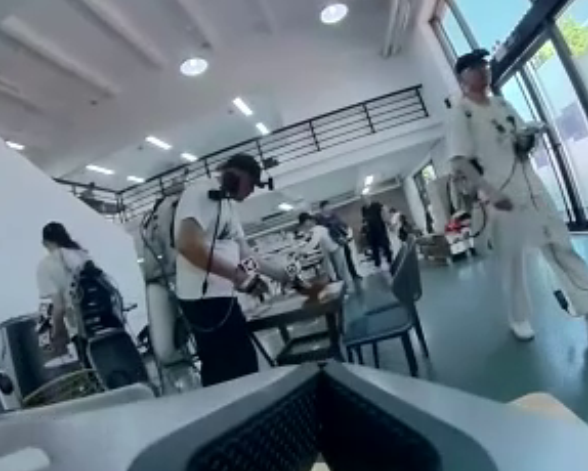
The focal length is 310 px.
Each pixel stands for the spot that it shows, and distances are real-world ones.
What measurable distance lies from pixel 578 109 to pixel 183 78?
7766 mm

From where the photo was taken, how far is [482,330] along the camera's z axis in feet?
6.575

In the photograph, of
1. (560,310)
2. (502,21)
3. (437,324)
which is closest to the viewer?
(560,310)

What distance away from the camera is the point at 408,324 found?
1467mm

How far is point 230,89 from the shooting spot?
6.842 meters

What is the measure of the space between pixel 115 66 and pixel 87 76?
70.5cm

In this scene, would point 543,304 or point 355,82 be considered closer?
point 543,304

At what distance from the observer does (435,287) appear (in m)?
3.541

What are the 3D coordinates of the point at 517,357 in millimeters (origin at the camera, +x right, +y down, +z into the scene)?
(1283, 739, 1489)

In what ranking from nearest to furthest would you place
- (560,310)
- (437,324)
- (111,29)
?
(560,310) → (437,324) → (111,29)

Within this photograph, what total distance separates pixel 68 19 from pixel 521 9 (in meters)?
7.242

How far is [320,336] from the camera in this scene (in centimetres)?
200.9

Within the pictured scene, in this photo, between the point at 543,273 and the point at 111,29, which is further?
the point at 111,29

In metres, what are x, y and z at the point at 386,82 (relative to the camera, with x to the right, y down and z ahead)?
(2.002, -3.392, 6.201)

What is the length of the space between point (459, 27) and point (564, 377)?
5.078 meters

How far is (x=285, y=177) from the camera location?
266.81 inches

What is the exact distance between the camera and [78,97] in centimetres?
656.4

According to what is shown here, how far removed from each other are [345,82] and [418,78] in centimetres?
164.2

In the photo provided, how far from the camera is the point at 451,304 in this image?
9.180 ft

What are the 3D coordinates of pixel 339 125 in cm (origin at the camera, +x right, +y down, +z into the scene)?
(95.9, -239.7, 646.1)

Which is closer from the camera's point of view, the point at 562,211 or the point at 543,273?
the point at 543,273

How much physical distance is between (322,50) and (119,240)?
574.2 centimetres

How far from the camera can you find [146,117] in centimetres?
721.0
